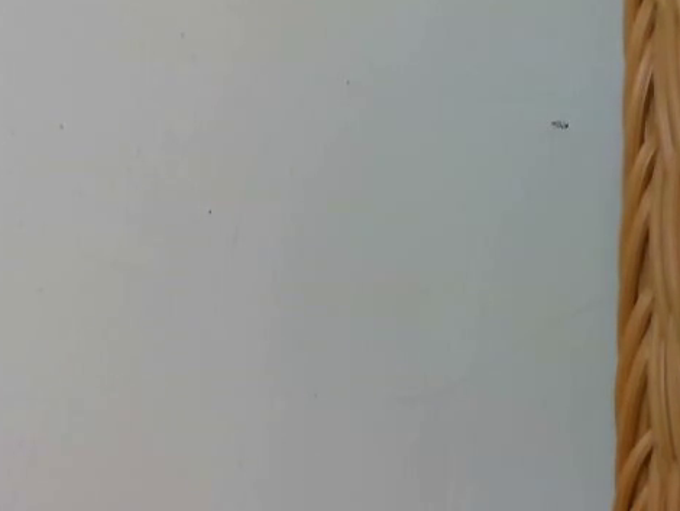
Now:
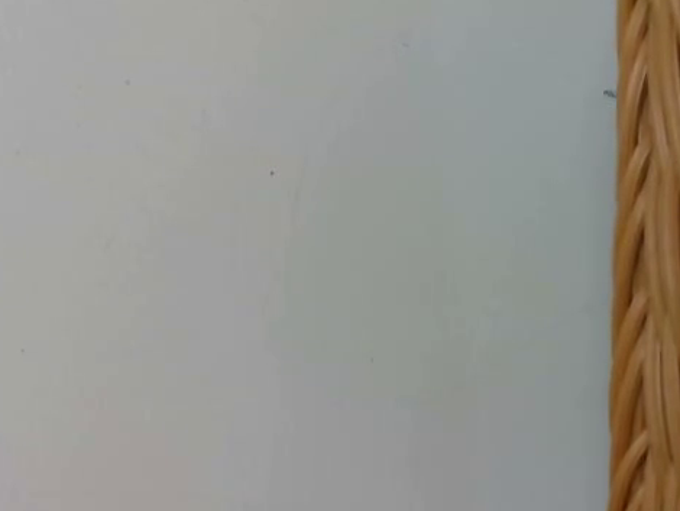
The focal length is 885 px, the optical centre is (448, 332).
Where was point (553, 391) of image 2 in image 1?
[506, 424]
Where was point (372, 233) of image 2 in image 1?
[316, 271]
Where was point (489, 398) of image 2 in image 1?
[440, 433]
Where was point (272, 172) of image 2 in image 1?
[212, 213]
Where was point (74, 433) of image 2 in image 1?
[6, 481]
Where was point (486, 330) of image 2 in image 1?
[436, 365]
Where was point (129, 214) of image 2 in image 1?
[63, 259]
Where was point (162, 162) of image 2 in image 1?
[98, 206]
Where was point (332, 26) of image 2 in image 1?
[272, 66]
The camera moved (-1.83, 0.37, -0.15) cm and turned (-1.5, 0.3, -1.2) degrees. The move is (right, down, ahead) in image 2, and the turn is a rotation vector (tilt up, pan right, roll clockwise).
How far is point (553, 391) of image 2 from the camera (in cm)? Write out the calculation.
Match in image 1: (506, 424)
Lens distortion: small
Corrected for the turn = (506, 424) rotated by (1.5, -0.3, 1.2) degrees = (500, 402)
Parallax in x = 500 − 553 = -53 px
Pixels from centre = 500 − 448 = 52 px
Depth = (focal length × move right − pixels from centre × move ahead) / parallax = (885 × (-1.83) − 52 × (-0.15)) / (-53) = (-1619.55 − (-7.8)) / (-53) = -1611.75 / (-53) = 30.4 cm
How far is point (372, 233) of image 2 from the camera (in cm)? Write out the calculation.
Match in image 1: (316, 271)
Lens distortion: small
Corrected for the turn = (316, 271) rotated by (1.5, -0.3, 1.2) degrees = (313, 245)
Parallax in x = 313 − 372 = -59 px
Pixels from centre = 313 − 448 = -135 px
Depth = (focal length × move right − pixels from centre × move ahead) / parallax = (885 × (-1.83) − (-135) × (-0.15)) / (-59) = (-1619.55 − 20.25) / (-59) = -1639.8 / (-59) = 27.8 cm
